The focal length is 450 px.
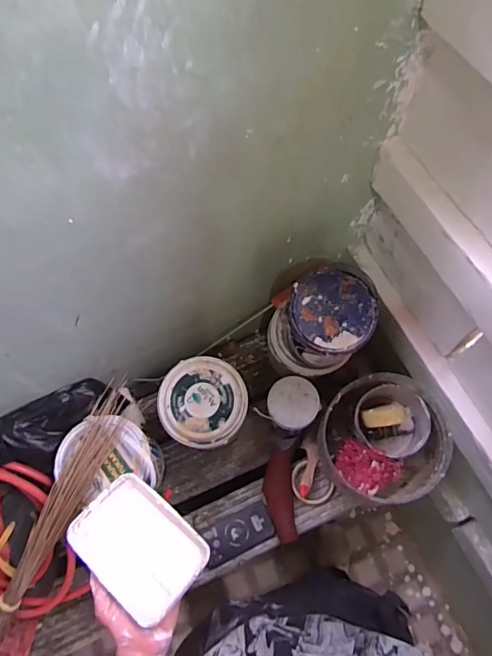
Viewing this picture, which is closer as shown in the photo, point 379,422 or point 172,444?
point 379,422

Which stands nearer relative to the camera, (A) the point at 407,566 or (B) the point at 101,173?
(B) the point at 101,173

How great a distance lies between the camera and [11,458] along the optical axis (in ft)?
2.84

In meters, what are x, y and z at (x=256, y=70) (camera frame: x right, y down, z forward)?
(0.012, -0.290, 0.511)

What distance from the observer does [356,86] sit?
0.60m

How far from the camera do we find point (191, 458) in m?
1.05

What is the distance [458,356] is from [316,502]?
1.452 feet

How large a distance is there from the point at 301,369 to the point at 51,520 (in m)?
0.54

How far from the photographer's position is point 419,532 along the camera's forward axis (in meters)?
1.40

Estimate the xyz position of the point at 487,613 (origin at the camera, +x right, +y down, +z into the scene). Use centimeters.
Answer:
(67.3, 79.5, 126.0)

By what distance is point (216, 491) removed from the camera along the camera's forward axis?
101.8cm

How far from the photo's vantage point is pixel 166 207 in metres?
0.63

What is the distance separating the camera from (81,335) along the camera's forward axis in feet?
2.63

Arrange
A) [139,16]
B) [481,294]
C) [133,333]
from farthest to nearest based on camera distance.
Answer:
[133,333]
[481,294]
[139,16]

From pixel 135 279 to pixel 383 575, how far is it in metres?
1.21

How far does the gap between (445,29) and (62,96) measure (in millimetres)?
426

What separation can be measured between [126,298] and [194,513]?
1.720ft

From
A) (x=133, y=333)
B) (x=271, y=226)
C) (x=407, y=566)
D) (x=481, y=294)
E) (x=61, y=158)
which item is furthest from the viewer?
(x=407, y=566)

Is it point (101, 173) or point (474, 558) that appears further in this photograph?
point (474, 558)

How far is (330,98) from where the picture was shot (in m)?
0.60

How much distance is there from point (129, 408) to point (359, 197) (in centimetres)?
67.1

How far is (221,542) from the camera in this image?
945 millimetres

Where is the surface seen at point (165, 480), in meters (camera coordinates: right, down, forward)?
(-0.183, 0.346, 1.025)
